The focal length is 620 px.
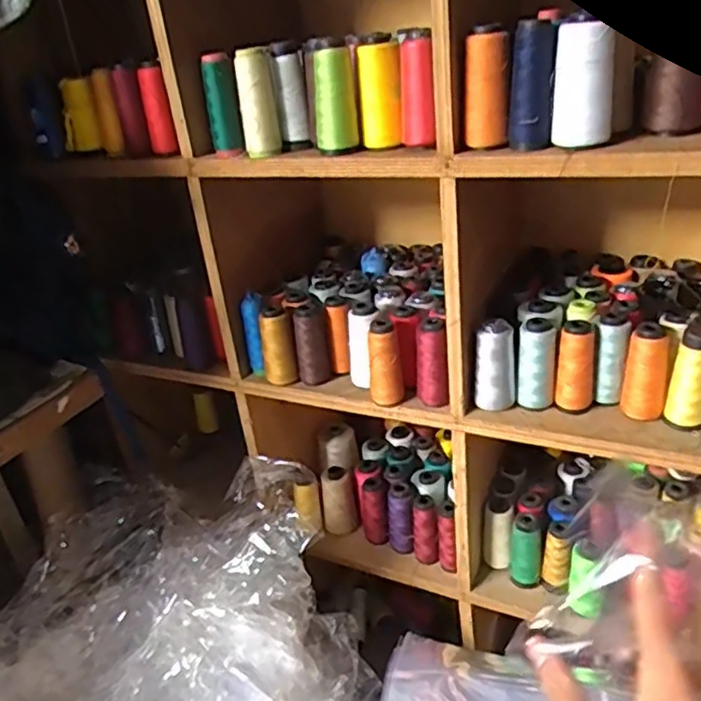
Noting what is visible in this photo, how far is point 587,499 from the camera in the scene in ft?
3.040

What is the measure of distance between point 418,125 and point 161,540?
72.0 centimetres

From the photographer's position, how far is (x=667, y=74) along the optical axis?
22.90 inches

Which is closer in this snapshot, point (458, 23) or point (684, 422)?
point (458, 23)

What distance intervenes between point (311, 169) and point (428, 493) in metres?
0.536

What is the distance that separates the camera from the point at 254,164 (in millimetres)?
736

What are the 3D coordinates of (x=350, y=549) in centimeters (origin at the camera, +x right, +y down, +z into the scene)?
(0.1, 32.0, 100.4)

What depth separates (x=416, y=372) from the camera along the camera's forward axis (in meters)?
0.831

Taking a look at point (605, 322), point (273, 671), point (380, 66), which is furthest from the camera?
point (273, 671)

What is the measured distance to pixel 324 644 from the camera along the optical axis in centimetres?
86.2

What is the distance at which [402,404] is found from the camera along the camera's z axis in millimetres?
826

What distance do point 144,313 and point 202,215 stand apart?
0.845ft

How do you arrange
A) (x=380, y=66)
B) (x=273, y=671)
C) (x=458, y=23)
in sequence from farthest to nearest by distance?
(x=273, y=671)
(x=380, y=66)
(x=458, y=23)

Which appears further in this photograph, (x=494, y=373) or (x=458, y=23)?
(x=494, y=373)

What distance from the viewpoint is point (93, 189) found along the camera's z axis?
0.940 m

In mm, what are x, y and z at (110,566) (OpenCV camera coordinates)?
(-379, 343, 988)

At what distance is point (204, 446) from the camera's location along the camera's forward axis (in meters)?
1.305

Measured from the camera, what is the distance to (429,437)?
3.583 feet

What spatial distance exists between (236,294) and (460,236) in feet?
1.176

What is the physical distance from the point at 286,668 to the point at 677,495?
0.603 metres

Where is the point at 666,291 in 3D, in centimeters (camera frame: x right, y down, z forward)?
(39.8, -7.4, 78.7)

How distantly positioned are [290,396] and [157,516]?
34.2 cm

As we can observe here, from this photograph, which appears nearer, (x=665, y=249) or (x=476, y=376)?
(x=476, y=376)
